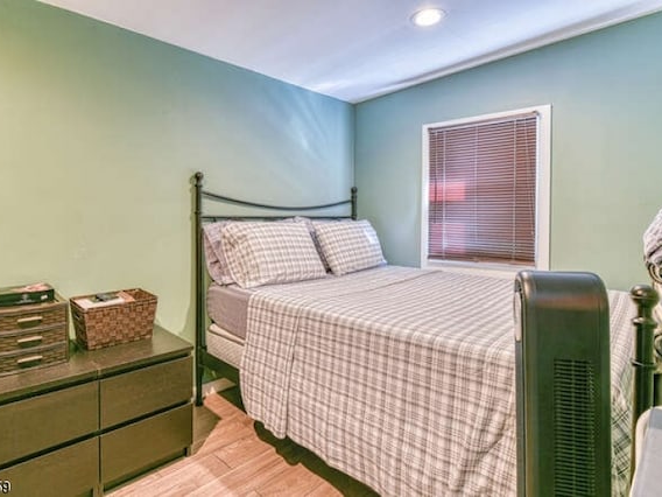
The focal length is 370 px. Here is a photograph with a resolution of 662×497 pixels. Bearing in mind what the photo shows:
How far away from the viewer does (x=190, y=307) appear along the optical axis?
96.4 inches

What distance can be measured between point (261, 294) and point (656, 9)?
2671 millimetres

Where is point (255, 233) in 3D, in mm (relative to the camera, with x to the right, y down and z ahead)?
(-478, -93, 2331)

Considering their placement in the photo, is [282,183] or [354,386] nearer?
[354,386]

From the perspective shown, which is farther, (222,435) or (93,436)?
(222,435)

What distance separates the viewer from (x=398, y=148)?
10.8ft

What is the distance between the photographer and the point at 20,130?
178cm

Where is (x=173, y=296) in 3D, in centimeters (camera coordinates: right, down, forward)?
(-102, 31, 236)

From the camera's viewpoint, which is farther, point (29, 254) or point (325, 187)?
point (325, 187)

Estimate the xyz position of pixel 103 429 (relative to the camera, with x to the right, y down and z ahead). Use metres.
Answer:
(-0.97, 0.77, 1.55)

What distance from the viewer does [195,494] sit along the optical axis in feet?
5.22

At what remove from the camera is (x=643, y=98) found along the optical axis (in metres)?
2.17

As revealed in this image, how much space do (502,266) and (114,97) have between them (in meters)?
2.78

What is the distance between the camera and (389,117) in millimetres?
3339

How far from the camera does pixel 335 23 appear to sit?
2.09 meters

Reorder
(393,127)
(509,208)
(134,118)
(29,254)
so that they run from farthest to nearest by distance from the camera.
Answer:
1. (393,127)
2. (509,208)
3. (134,118)
4. (29,254)

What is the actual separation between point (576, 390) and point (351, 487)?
139 centimetres

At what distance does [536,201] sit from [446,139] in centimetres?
85

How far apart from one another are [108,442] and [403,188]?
2.71 m

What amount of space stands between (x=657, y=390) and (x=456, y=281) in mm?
1459

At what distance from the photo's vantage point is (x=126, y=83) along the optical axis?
213 cm

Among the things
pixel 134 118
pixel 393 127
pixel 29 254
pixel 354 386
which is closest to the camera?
pixel 354 386

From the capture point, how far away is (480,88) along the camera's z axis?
277cm
